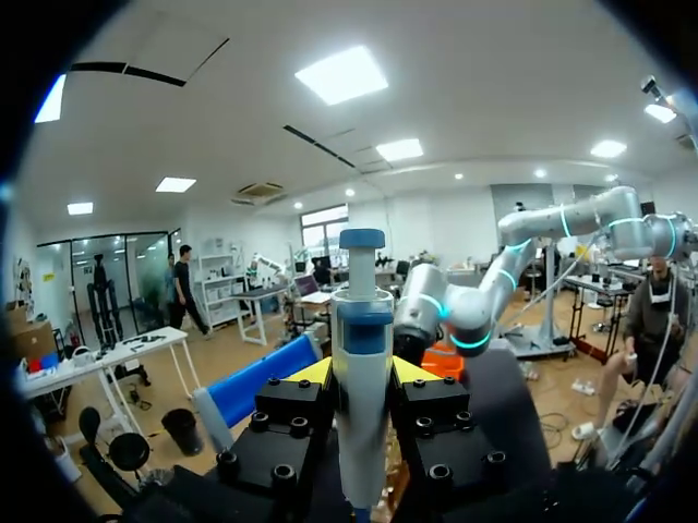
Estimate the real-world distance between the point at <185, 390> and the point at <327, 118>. 310 centimetres
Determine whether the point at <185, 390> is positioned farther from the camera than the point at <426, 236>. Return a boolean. false
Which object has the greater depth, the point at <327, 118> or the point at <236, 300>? the point at <236, 300>
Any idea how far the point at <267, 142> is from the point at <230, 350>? 284 centimetres
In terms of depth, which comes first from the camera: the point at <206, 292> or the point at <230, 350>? the point at <230, 350>
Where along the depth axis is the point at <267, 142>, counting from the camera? 228 centimetres
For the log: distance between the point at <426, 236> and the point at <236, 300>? 425 centimetres
